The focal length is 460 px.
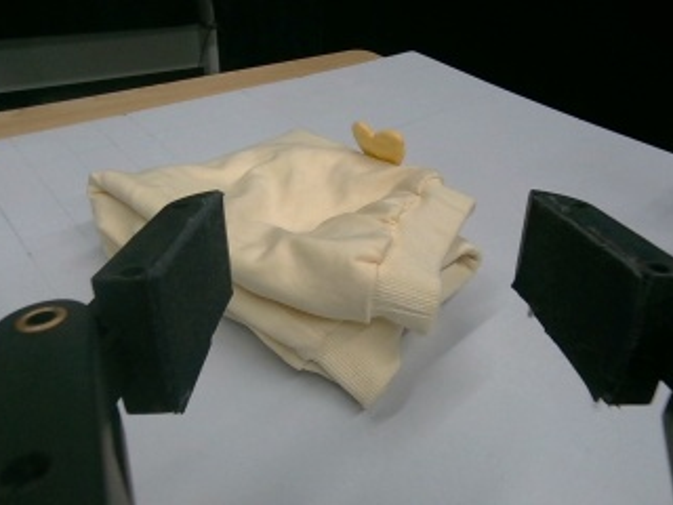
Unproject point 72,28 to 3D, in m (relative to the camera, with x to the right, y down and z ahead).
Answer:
(-0.794, -0.675, 1.393)

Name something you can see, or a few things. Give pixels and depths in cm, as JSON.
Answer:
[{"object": "garment", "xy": [306, 243], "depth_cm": 20.0}]

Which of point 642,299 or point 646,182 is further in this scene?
point 646,182

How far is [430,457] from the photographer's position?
0.189 meters

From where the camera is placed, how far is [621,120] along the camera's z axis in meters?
0.758

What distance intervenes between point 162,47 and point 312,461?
171.0 cm

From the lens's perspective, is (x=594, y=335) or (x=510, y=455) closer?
(x=594, y=335)

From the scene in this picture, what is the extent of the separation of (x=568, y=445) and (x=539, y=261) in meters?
0.142

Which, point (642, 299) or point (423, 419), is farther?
point (423, 419)

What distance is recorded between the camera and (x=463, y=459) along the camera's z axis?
190mm

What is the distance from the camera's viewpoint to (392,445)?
0.192 meters

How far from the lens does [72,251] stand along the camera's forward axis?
268 mm

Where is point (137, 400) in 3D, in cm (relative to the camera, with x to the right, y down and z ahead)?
(-3.4, 2.5, 7.9)

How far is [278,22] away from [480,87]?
1468 millimetres

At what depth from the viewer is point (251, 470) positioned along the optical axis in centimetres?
17.9

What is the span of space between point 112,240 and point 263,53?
1.758 m

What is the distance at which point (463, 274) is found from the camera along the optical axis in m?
0.242

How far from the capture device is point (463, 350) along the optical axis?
23.6 centimetres
